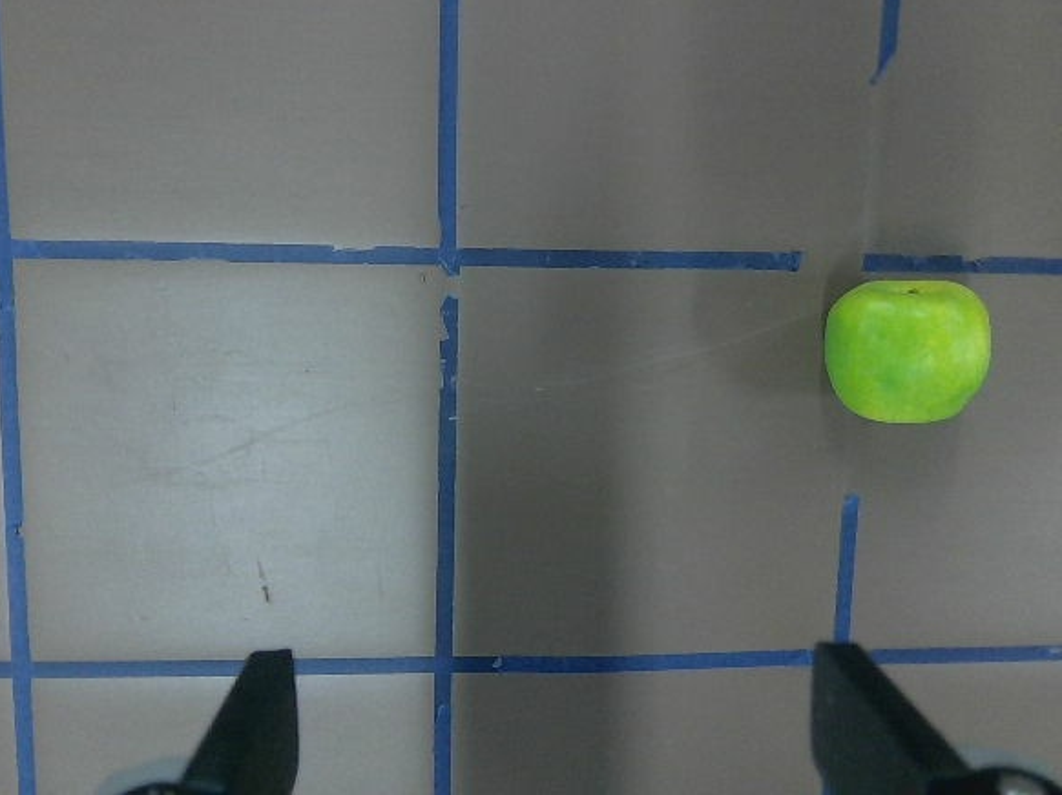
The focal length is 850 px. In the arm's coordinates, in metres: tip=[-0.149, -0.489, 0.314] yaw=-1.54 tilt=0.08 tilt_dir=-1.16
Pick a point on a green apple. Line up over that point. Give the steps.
Green apple: at (905, 347)
Where the gripper would land: (468, 416)
Offset right in the image: about 0.213 m
Offset up in the image: about 0.037 m
Image right, in the arm's axes = (cos(yaw), sin(yaw)) = (cos(-1.54), sin(-1.54)) = (0.031, -1.000)
Image up, in the arm's axes = (-sin(yaw), cos(yaw)) = (1.000, 0.031)
Move = offset right * image right + offset up * image up = 0.213 * (0.031, -1.000) + 0.037 * (1.000, 0.031) = (0.044, -0.212) m
New position = tip + move = (-0.149, -0.489) + (0.044, -0.212) = (-0.105, -0.701) m
Length of the move = sqrt(0.044^2 + (-0.212)^2) = 0.217 m
Lined up already (within 0.02 m)? 0.217 >= 0.02, so no
